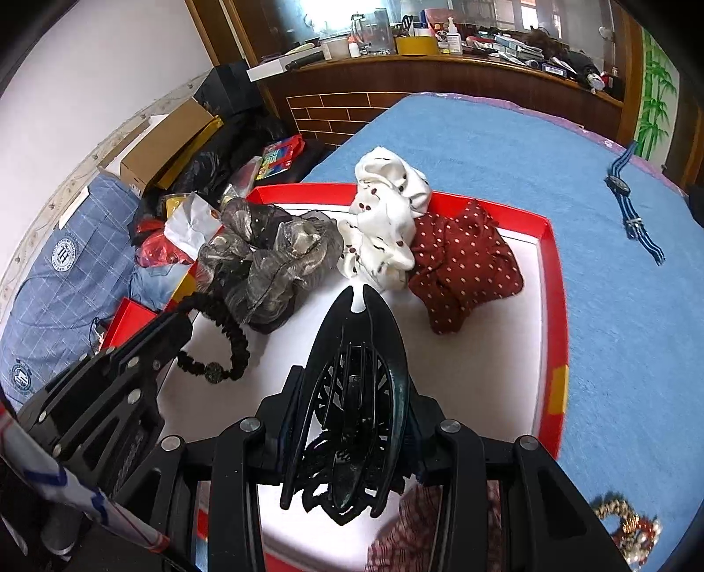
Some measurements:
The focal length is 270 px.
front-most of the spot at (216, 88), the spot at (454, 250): the spot at (454, 250)
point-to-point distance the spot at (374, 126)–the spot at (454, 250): 32.1 centimetres
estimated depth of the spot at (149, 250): 66.6 centimetres
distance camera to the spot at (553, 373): 11.3 centimetres
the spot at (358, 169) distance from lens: 13.2 centimetres
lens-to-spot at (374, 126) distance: 35.0 centimetres
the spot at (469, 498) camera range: 4.6 centimetres
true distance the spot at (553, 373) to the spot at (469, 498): 10.8 centimetres
